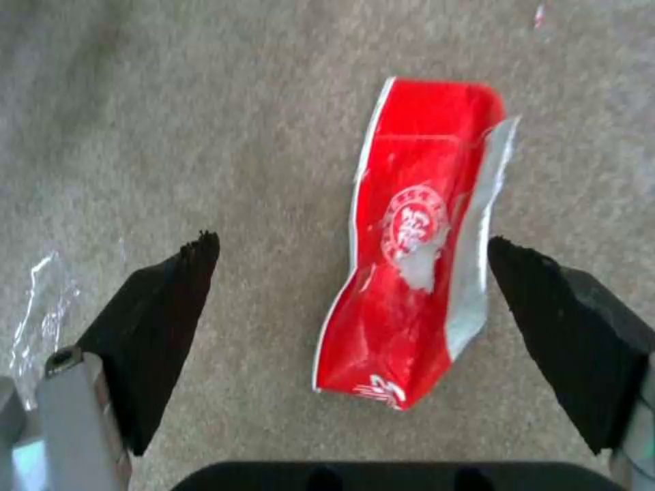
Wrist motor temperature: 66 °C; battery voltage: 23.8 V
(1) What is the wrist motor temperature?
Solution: The wrist motor temperature is 66 °C.
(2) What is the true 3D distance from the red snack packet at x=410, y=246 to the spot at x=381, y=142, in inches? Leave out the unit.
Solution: 2.2
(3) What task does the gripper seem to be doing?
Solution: It seems to be getting ready to pick up a piece of litter from the ground.
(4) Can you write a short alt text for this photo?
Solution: A crumpled red and white packet lies on a grey-brown surface between two black gripper fingers.
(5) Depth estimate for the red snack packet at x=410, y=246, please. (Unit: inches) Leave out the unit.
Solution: 7.4
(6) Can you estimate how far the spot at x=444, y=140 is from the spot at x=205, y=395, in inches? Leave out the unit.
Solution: 7.8
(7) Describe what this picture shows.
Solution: An open gripper with black fingertips is over a worn red wrapper with white markings, with a piece of clear plastic off to the left.
